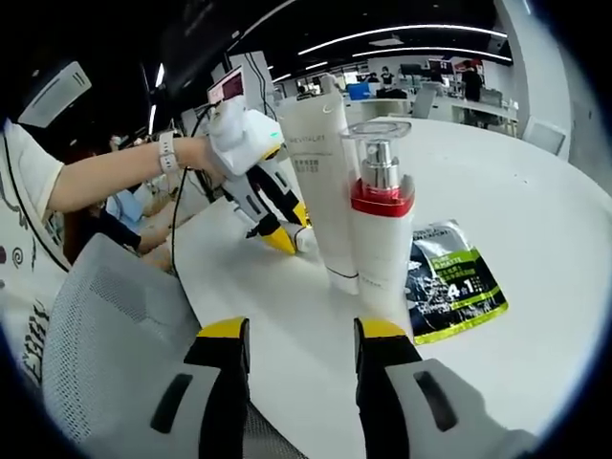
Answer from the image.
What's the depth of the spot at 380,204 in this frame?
107 mm
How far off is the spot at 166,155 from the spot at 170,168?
20 mm
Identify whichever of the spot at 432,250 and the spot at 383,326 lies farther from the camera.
The spot at 432,250
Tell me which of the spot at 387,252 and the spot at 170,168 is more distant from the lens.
The spot at 170,168
